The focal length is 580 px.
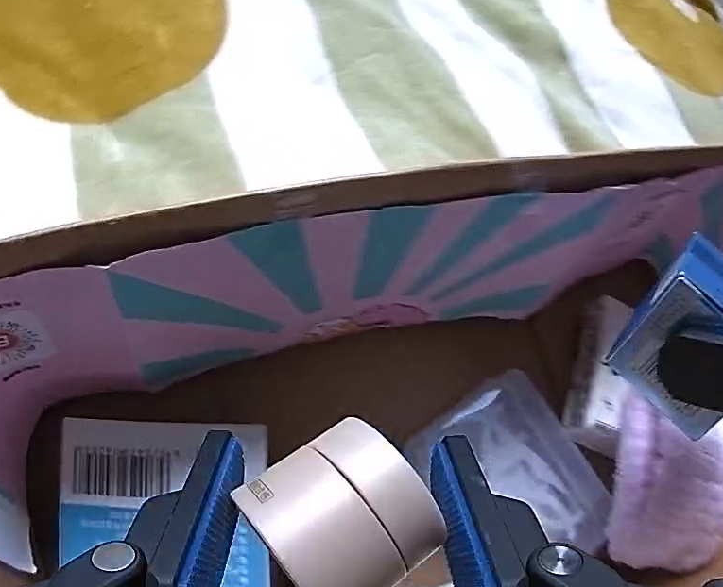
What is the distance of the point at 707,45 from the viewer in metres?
0.432

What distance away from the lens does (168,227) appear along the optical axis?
118 millimetres

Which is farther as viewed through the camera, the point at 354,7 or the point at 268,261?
the point at 354,7

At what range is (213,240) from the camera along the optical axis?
0.127 meters

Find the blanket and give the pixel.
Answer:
(55, 105)

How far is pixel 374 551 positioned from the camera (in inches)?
3.84

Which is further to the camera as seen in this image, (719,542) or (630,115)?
(630,115)

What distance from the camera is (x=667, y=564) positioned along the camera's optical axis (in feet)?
0.561

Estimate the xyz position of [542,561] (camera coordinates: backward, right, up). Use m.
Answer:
(-0.076, 0.027, -0.039)

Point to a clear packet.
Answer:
[518, 454]

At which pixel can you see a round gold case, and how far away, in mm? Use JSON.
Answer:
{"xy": [343, 520], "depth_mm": 97}

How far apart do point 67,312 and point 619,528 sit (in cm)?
18.8

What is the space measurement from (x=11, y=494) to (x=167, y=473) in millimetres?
50

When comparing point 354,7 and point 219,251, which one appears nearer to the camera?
point 219,251

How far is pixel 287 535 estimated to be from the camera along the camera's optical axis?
0.310ft

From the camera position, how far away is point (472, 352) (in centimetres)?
21.5

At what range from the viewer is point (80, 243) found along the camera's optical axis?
111mm

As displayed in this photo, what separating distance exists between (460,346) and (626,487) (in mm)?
81

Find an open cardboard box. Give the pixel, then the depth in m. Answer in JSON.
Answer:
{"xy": [244, 209], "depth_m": 0.123}

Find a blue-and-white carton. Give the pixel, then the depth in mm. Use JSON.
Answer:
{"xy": [168, 473], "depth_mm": 156}

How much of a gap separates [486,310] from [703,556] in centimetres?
12.7

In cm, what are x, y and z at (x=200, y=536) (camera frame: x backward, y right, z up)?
(-8.5, -2.6, -3.9)
